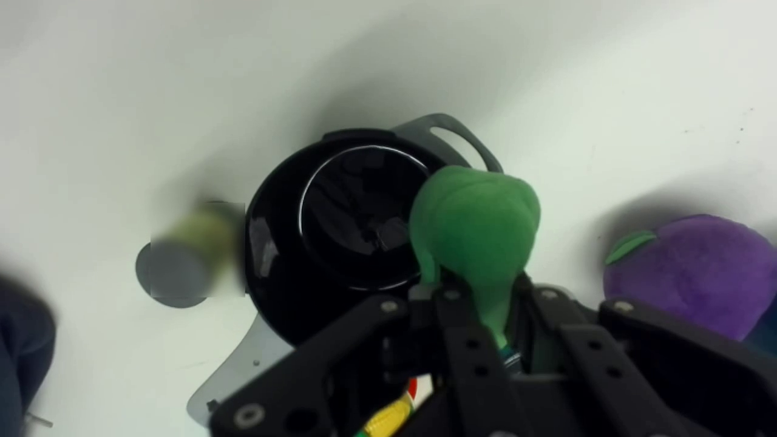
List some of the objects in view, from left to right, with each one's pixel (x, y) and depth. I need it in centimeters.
dark blue cloth: [27, 329]; 32.2 cm
black pot: [326, 232]; 28.4 cm
purple plush eggplant: [719, 275]; 22.0 cm

